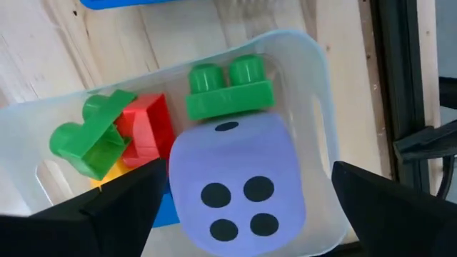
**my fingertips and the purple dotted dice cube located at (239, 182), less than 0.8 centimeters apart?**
no

